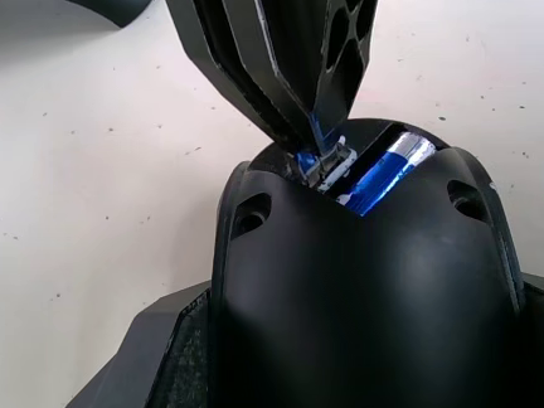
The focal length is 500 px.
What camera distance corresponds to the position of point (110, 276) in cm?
12.1

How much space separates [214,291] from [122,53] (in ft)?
0.348

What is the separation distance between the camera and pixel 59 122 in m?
0.153

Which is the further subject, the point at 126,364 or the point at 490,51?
the point at 490,51

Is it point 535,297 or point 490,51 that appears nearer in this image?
point 535,297

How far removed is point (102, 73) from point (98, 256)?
0.217ft

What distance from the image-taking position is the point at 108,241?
0.127 m

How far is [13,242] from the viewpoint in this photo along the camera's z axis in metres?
0.131

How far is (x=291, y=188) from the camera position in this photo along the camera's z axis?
0.100 meters

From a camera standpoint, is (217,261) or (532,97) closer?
(217,261)

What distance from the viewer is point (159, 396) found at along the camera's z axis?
0.060 metres

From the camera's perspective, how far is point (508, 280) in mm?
83

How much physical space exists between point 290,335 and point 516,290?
0.041 meters

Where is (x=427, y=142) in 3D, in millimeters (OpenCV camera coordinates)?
(33, -13, 103)

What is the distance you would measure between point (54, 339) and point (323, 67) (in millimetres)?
85

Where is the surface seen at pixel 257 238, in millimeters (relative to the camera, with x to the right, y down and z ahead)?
(-3, 7, 93)

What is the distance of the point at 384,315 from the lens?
78mm
